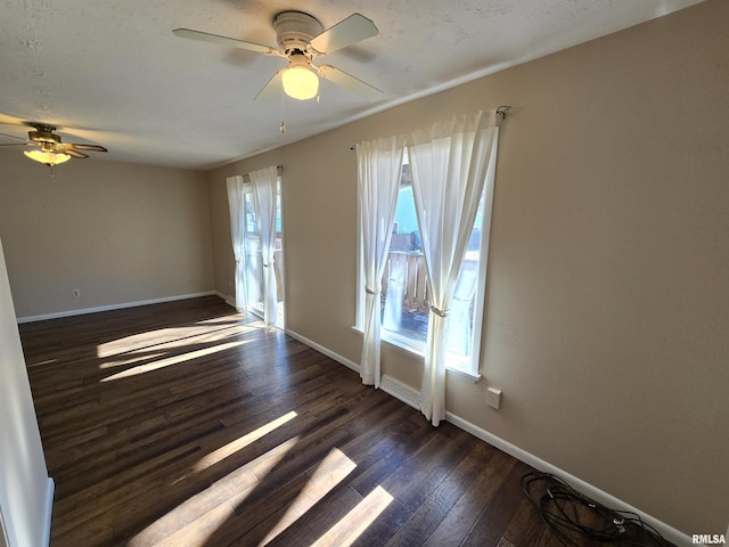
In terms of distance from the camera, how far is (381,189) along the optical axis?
254 centimetres

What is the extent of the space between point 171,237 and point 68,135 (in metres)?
2.50

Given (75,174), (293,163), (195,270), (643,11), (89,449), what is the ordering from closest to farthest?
(643,11)
(89,449)
(293,163)
(75,174)
(195,270)

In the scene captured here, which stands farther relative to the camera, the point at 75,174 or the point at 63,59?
the point at 75,174

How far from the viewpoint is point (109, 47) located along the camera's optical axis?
1.56 meters

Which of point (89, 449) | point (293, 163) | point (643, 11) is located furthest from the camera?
point (293, 163)

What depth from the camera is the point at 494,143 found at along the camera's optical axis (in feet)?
6.10

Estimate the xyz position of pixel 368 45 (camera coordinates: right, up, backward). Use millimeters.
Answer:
(21, 1219, -1570)

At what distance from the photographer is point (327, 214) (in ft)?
10.4

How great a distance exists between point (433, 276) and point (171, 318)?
433 cm

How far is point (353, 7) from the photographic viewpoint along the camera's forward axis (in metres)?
1.29

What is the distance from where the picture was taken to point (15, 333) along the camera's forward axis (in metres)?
1.51

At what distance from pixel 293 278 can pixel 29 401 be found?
8.19 ft

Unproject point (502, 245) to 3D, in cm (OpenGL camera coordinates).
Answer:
(90, 18, -191)

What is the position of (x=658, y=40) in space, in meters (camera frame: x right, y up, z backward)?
(1.33, 1.05, -1.33)

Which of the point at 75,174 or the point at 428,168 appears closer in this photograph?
the point at 428,168

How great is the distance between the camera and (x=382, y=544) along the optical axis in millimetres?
1441

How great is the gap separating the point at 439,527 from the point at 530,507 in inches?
21.3

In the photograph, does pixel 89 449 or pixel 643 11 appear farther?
pixel 89 449

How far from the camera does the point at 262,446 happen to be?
2.06 meters

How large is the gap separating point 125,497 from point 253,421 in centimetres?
81

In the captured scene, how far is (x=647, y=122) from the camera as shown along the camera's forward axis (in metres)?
1.38

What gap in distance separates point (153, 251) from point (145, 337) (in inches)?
84.0
